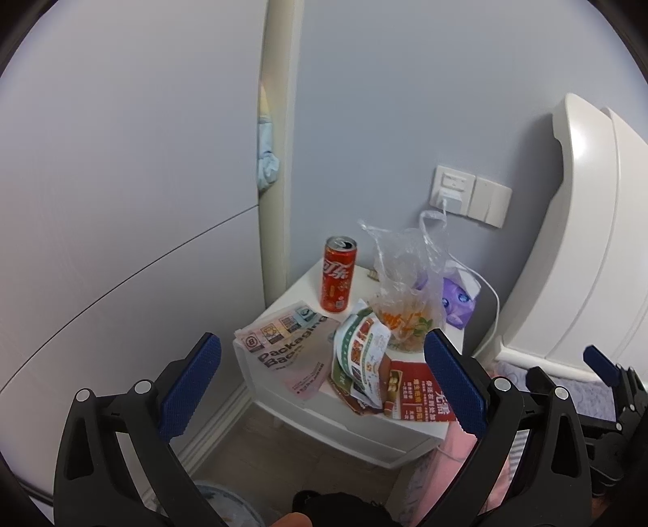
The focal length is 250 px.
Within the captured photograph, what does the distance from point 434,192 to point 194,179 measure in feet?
1.533

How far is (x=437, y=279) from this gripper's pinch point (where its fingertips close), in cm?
25.4

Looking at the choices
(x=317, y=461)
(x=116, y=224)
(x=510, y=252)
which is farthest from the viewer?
(x=317, y=461)

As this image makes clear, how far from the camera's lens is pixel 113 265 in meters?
0.281

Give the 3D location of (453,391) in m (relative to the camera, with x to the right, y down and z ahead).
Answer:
(0.049, 0.048, 0.074)

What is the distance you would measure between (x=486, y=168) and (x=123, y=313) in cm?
71.6

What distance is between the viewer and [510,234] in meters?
0.419

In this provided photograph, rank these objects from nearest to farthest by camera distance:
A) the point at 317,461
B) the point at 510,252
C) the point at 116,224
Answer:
the point at 116,224, the point at 510,252, the point at 317,461

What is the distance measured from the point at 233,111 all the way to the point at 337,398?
0.543m

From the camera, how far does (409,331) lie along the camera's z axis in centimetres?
37.9

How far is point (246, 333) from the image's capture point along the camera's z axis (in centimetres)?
41.1

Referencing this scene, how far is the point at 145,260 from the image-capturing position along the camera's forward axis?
0.338 meters

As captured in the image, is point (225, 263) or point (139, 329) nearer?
point (139, 329)

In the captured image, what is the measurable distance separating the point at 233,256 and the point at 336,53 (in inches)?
20.61

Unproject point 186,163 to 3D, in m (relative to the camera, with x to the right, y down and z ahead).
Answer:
(-0.231, -0.172, 0.360)

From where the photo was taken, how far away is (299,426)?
0.497 metres

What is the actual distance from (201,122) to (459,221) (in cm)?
54.3

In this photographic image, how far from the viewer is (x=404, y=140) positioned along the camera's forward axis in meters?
0.442

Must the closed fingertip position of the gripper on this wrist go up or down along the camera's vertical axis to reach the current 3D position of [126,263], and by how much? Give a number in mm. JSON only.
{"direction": "up", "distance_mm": 35}

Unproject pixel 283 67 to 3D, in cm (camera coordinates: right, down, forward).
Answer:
(-8.2, -43.5, 42.2)

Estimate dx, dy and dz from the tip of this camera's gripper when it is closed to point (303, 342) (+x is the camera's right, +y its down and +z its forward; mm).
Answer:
(-27, 92, 255)

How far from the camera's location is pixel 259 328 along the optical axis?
0.429 metres

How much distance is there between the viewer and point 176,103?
0.289m

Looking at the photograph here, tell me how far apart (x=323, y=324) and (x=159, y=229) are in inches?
12.81

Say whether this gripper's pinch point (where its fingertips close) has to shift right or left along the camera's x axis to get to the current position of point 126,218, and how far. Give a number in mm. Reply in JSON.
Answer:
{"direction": "left", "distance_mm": 291}

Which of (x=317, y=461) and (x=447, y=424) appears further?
(x=317, y=461)

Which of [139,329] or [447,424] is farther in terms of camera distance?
[139,329]
